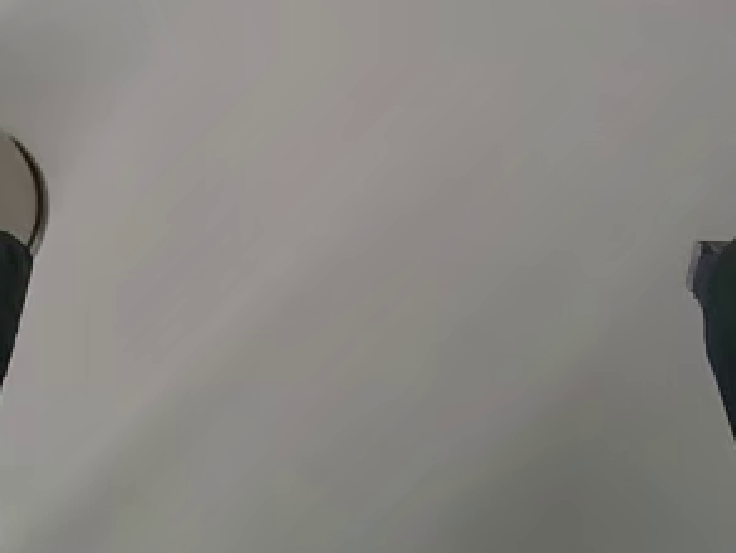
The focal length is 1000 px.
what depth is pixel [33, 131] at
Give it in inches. 9.4 in
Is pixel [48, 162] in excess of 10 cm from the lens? yes
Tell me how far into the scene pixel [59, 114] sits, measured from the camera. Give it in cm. 24.1 cm
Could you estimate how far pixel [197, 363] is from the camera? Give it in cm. 20.6 cm
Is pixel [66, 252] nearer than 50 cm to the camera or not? yes
